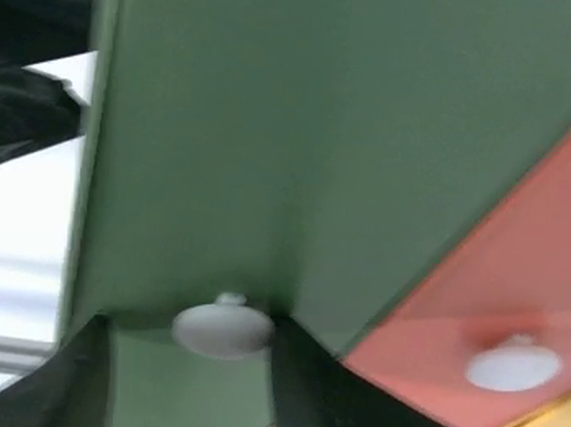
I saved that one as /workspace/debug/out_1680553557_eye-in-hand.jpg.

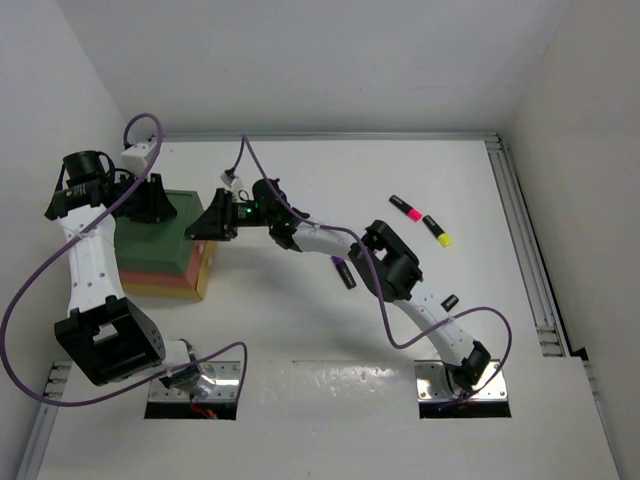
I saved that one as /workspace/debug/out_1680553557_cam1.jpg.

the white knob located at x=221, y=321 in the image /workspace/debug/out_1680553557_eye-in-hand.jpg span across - 22 millimeters
